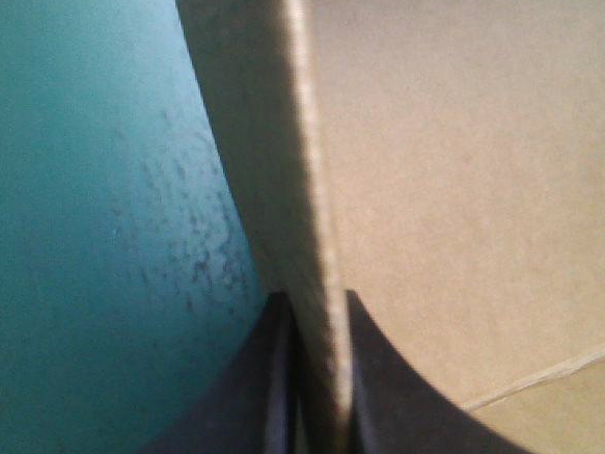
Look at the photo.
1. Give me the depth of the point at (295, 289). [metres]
About 0.106 m
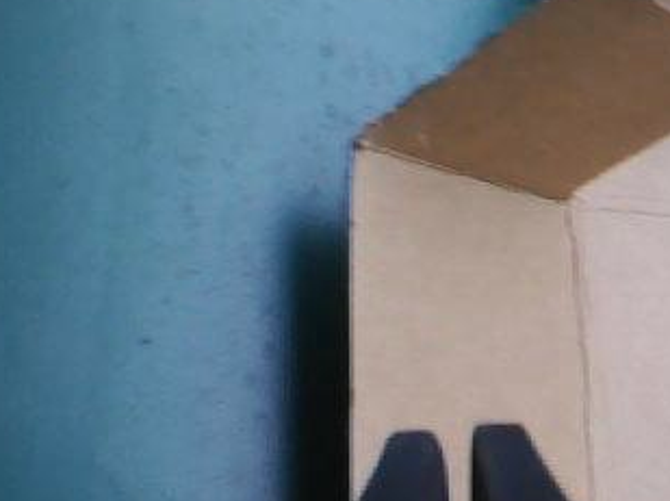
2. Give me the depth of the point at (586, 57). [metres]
About 0.271 m
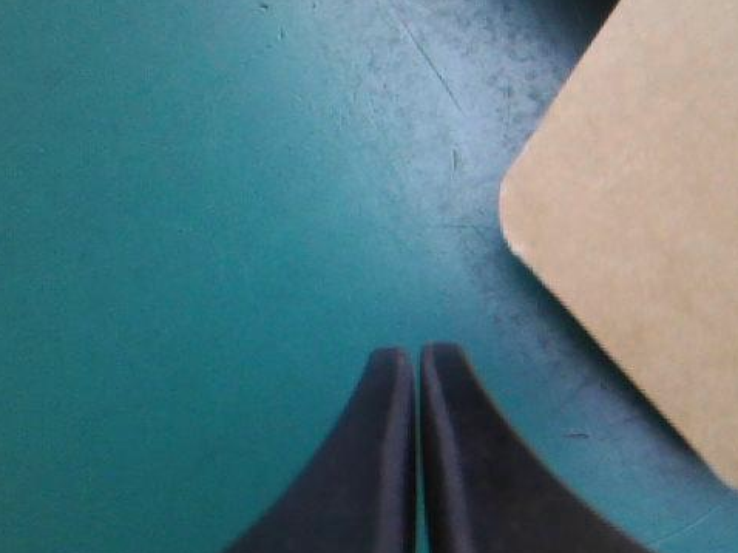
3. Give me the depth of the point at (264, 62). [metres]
About 0.262 m
